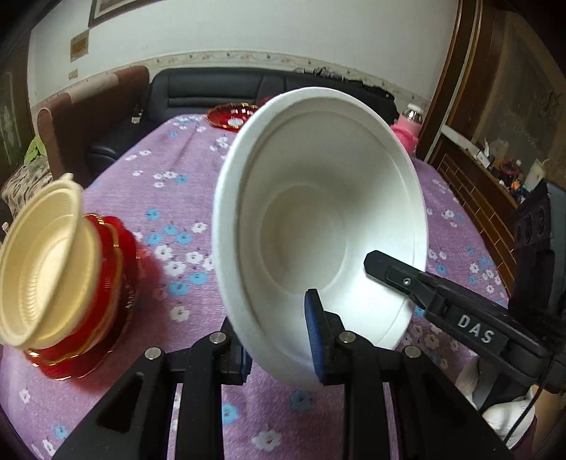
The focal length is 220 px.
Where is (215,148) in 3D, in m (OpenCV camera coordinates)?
(-0.145, -0.195, 0.429)

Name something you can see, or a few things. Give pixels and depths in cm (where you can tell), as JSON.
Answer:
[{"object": "single red plate", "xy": [230, 117], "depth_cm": 55.4}, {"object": "black sofa", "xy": [219, 88], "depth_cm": 112.5}, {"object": "wooden cabinet", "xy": [477, 170]}]

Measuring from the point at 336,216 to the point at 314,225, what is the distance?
2.0 centimetres

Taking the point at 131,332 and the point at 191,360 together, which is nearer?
the point at 191,360

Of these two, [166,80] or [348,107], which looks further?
[166,80]

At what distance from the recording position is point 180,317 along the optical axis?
194 millimetres

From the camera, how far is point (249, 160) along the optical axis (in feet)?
0.250

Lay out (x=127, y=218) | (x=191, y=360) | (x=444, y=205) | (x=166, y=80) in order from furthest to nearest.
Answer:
(x=166, y=80), (x=444, y=205), (x=127, y=218), (x=191, y=360)

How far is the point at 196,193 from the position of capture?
32.1cm

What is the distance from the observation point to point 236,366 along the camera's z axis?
0.067m

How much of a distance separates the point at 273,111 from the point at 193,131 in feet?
1.665

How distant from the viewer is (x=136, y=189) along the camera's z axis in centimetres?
30.1

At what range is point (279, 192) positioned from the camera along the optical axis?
0.128 meters

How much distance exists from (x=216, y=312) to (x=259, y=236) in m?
0.124

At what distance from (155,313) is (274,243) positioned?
15.9 cm

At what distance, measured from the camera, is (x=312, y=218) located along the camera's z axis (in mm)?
147

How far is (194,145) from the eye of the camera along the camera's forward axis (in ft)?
1.411

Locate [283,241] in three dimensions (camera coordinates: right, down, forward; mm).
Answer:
(1, 2, 137)
